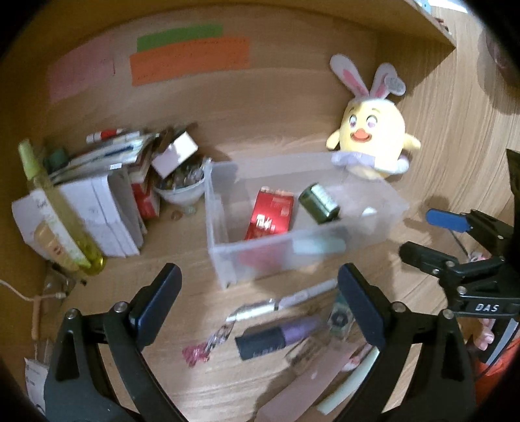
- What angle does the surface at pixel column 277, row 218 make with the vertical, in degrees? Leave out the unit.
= 71
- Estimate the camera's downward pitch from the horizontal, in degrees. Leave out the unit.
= 42
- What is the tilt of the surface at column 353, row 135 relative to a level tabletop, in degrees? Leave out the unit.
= 74
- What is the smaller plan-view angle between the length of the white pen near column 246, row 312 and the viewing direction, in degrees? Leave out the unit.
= 75
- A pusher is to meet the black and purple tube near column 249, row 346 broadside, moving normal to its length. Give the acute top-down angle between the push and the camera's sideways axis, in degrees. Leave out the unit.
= 72
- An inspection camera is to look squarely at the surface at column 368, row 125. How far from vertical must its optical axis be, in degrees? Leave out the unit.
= 71
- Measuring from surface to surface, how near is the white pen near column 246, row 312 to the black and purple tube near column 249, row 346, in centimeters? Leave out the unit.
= 2.4
